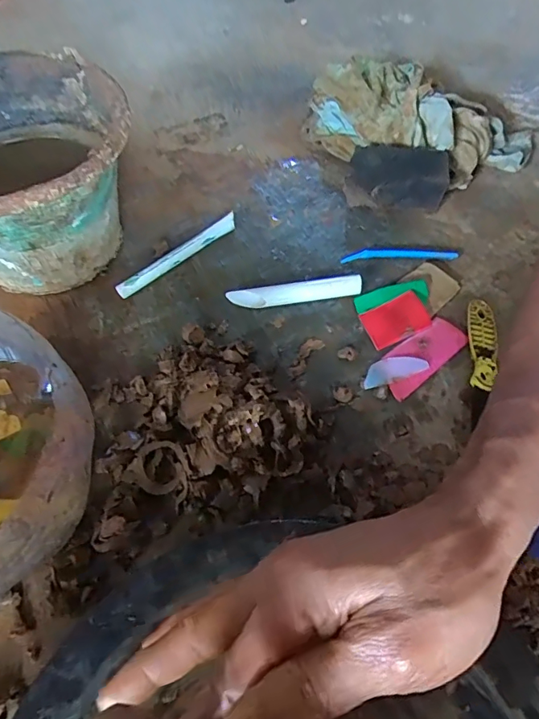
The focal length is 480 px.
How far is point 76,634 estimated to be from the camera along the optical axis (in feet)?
0.996

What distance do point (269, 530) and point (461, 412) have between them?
24.6 cm

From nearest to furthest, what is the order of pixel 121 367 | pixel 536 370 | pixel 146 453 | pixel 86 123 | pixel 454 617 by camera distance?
1. pixel 454 617
2. pixel 536 370
3. pixel 146 453
4. pixel 121 367
5. pixel 86 123

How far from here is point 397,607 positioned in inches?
6.89

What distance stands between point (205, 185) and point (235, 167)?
56 millimetres

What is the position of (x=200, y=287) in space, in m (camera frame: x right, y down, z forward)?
(-0.080, -0.084, 0.565)

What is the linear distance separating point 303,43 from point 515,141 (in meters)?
0.428

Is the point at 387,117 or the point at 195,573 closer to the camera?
the point at 195,573

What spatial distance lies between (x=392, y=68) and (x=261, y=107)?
0.643 feet

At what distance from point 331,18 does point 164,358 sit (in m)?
0.826

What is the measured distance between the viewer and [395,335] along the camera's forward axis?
0.524 m

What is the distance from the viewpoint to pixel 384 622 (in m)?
0.173

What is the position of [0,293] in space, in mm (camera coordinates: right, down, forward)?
(-311, -77, 560)

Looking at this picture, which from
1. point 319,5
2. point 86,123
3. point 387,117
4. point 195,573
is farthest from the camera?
point 319,5

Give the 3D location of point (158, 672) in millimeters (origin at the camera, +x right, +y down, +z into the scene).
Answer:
(-50, 140, 216)

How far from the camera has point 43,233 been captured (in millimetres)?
465

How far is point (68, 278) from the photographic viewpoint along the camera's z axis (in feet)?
1.802

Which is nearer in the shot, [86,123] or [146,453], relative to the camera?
[146,453]

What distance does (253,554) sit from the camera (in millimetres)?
326

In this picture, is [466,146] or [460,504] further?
[466,146]

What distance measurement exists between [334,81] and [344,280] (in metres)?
0.318

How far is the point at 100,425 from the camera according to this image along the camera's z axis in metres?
0.474

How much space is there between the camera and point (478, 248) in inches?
23.18
